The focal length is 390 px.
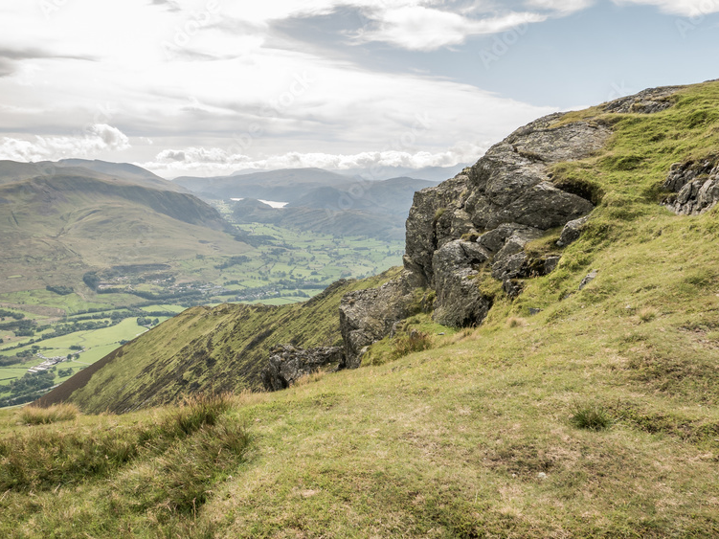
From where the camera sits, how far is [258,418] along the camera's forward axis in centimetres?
1323

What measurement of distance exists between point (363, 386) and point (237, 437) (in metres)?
6.82

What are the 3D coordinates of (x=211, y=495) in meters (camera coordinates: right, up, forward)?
(-3.67, -5.54, 9.04)

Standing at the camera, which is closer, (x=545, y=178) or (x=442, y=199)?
(x=545, y=178)

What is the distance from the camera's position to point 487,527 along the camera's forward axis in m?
7.85

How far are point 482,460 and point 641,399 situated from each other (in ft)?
18.0

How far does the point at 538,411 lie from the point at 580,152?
3327 centimetres

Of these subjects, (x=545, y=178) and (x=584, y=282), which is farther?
(x=545, y=178)

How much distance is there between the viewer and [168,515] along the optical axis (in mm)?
8564

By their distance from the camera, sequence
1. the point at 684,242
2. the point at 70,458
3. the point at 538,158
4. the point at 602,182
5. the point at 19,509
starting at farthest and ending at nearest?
the point at 538,158 > the point at 602,182 > the point at 684,242 > the point at 70,458 > the point at 19,509

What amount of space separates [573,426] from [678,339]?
6.09 metres

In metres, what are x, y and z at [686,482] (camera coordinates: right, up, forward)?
(6.58, -4.37, 8.75)

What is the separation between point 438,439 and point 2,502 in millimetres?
11770

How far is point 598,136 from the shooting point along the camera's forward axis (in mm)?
40888

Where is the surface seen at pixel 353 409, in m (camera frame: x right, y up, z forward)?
(-0.30, -5.08, 14.04)

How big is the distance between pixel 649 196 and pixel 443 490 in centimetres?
2842

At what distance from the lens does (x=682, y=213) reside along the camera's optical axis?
25597mm

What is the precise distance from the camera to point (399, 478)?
9231 mm

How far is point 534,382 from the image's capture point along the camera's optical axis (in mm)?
14492

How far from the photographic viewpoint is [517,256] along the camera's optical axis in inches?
1174

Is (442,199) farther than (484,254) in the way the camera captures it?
Yes

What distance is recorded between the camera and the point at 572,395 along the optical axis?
512 inches

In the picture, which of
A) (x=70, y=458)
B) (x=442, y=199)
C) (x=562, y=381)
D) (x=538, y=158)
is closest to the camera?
(x=70, y=458)
